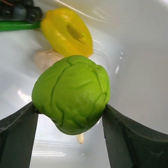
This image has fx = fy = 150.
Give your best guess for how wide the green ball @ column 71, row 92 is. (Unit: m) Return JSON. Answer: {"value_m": 0.058}
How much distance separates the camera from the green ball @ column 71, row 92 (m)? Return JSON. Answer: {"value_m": 0.110}
